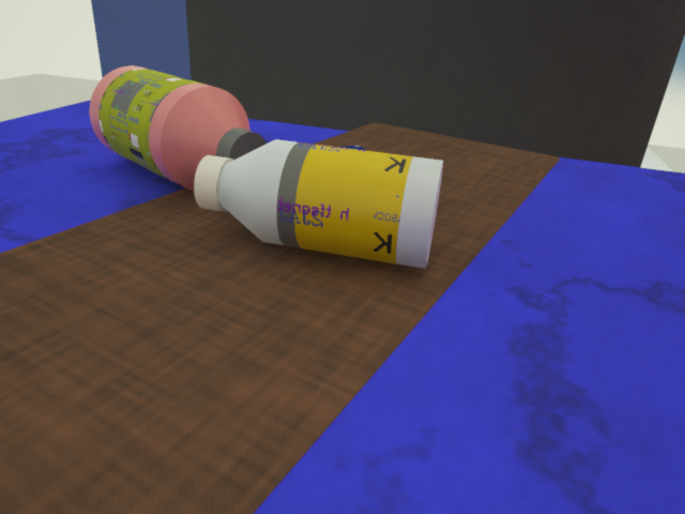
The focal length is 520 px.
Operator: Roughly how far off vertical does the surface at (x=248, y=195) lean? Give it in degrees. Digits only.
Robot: 12
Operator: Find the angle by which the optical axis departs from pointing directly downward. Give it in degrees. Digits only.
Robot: 63
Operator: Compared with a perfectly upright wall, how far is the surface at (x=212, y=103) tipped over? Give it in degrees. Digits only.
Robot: 52
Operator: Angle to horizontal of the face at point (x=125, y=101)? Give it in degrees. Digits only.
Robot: 55
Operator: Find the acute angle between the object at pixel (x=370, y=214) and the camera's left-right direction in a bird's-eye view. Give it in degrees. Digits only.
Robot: 14
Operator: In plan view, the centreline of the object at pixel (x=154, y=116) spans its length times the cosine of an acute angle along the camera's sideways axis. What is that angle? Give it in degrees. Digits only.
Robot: 43
